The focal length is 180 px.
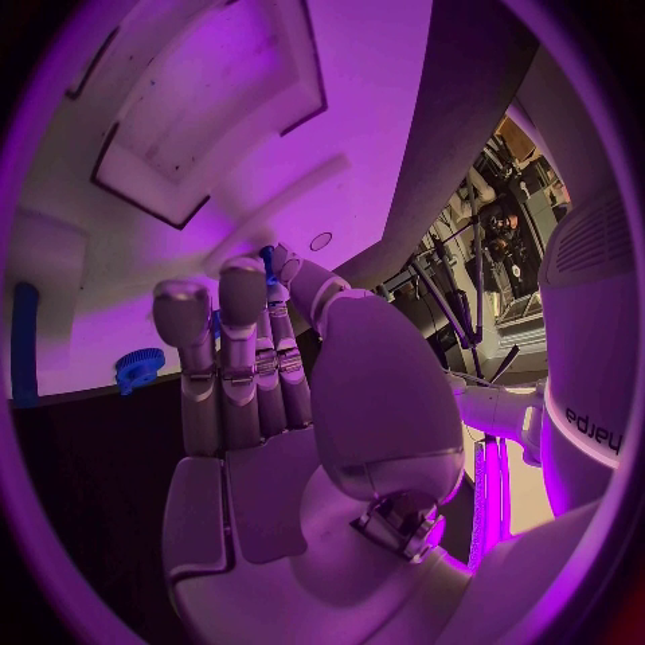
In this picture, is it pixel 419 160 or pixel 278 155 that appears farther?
pixel 419 160

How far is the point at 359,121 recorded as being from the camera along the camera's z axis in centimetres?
7.2

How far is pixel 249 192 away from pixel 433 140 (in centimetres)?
15.0

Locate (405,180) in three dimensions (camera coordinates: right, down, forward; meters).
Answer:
(0.085, -0.110, 0.143)

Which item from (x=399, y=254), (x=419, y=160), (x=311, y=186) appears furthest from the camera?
(x=399, y=254)

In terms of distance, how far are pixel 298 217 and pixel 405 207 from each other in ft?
0.516

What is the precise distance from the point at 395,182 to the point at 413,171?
22 millimetres

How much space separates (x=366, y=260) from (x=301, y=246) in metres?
0.188

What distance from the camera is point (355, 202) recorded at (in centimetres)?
13.6

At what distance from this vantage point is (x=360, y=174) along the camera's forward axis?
10.9cm

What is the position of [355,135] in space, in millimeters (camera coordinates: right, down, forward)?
(21, -84, 79)

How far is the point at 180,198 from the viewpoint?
0.154 feet

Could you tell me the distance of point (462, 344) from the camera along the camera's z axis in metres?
0.538

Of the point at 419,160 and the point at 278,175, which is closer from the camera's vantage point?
the point at 278,175

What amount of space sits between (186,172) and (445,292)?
0.892m

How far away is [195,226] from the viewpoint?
80mm

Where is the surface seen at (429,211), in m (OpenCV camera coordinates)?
(0.184, -0.146, 0.243)

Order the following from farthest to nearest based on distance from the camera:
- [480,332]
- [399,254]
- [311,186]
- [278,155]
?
[480,332] → [399,254] → [311,186] → [278,155]

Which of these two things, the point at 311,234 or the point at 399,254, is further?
the point at 399,254

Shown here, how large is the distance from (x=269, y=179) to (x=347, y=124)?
4.7cm

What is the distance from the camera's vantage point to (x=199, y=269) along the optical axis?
4.27 inches

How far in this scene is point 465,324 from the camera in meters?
0.547

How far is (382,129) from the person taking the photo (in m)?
0.081
